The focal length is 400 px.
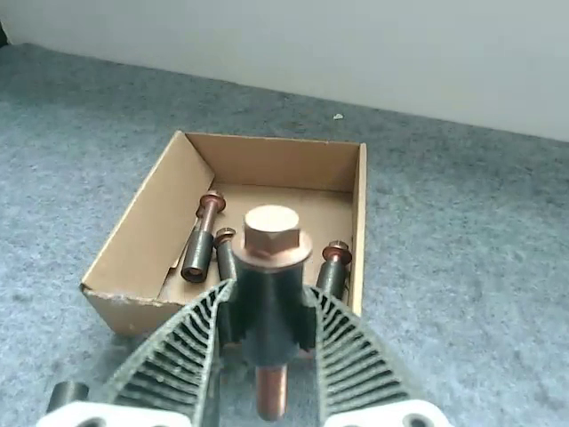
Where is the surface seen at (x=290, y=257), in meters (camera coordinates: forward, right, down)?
(0.096, -0.001, 0.011)

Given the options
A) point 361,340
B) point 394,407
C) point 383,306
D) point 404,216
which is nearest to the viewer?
point 394,407

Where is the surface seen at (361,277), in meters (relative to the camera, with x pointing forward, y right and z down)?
(0.217, 0.036, 0.035)

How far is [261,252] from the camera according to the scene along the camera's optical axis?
0.096 meters

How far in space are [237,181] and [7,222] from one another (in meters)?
0.192

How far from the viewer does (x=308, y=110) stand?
0.438 metres

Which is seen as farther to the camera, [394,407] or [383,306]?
[383,306]

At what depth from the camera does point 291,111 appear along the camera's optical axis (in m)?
0.438

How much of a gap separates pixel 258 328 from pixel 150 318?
141mm

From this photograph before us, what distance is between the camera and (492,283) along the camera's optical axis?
0.269 m

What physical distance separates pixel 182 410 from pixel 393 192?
0.288 meters

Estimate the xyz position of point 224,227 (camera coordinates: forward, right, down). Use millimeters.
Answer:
(314, -55, 11)

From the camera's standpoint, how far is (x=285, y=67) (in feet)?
1.475

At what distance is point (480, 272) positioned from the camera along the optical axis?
0.277m

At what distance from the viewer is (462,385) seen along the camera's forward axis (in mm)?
223

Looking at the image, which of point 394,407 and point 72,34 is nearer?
point 394,407

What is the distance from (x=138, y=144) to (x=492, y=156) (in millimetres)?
341

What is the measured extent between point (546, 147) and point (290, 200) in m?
0.246

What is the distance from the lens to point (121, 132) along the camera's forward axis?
42.2 cm

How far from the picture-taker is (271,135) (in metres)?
0.406

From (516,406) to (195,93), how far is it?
1.412ft

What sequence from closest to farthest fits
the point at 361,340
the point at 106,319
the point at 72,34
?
the point at 361,340
the point at 106,319
the point at 72,34

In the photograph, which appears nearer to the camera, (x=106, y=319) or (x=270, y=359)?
(x=270, y=359)
